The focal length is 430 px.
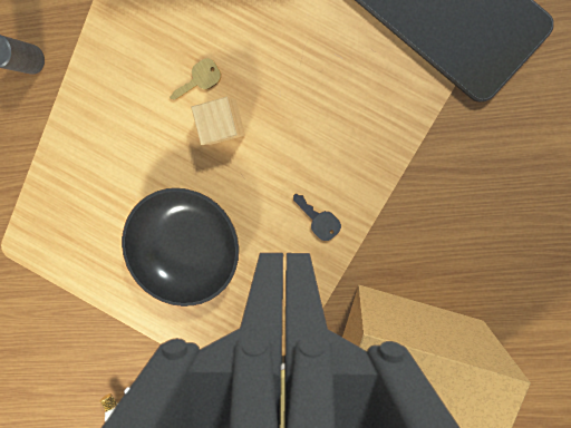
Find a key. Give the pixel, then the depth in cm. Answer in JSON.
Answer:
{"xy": [319, 220], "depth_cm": 35.8}

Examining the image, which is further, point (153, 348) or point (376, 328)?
point (153, 348)

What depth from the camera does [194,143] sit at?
1.194ft

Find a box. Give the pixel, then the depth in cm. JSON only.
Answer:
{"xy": [445, 356], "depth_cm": 27.4}

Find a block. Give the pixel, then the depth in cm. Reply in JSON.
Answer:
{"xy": [218, 120], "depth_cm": 32.8}

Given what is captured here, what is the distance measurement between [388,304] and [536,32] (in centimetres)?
22.7

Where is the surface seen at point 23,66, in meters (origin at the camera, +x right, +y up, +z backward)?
(-0.213, 0.121, -0.350)

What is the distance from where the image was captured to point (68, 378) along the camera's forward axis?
0.424 metres

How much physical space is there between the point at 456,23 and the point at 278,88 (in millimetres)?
140

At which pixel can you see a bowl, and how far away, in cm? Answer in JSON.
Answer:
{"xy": [180, 246], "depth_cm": 37.8}

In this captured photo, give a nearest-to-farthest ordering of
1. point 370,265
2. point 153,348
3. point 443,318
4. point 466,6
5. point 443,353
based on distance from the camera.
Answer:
1. point 443,353
2. point 466,6
3. point 443,318
4. point 370,265
5. point 153,348

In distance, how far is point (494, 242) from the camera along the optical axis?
0.347 metres

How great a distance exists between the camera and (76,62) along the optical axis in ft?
1.198

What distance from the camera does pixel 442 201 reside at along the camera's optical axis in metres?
0.347

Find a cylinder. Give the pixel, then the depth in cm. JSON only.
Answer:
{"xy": [20, 56], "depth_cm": 34.1}

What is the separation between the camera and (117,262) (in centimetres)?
39.3

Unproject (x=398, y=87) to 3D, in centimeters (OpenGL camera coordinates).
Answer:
(8.8, 9.9, -33.5)

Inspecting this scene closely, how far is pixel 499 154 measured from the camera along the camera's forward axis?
0.335 meters

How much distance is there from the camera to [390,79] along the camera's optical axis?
334 millimetres

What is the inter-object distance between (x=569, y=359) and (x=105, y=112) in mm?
443

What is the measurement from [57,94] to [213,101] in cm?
15.3

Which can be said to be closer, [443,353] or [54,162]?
[443,353]
